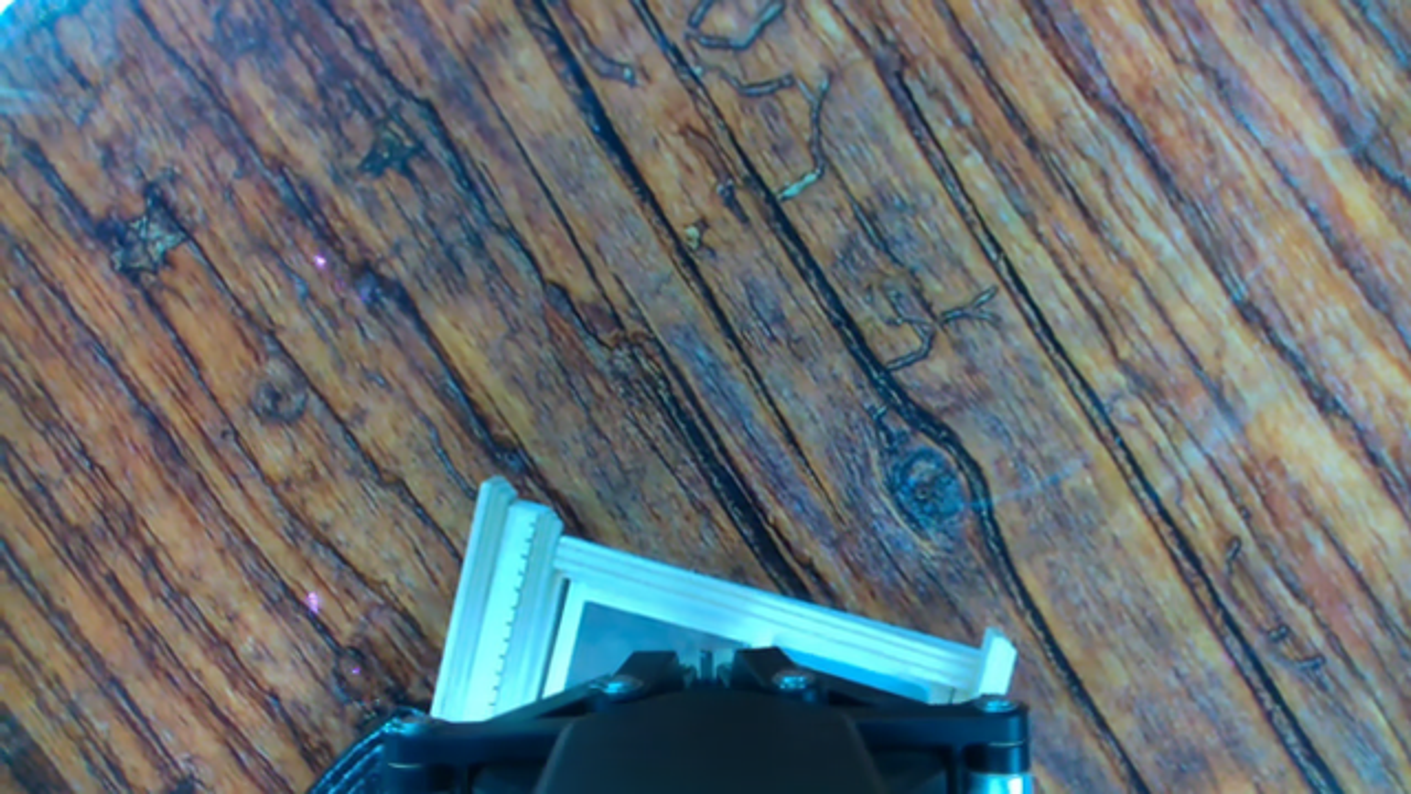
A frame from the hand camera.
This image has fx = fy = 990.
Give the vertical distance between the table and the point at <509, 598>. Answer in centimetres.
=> 2.0 cm
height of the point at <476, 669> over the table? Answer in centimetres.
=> 2.1 cm
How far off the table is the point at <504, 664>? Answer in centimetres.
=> 1.9 cm
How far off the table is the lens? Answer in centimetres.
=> 28.1 cm
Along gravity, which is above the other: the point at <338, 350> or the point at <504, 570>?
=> The point at <504, 570>
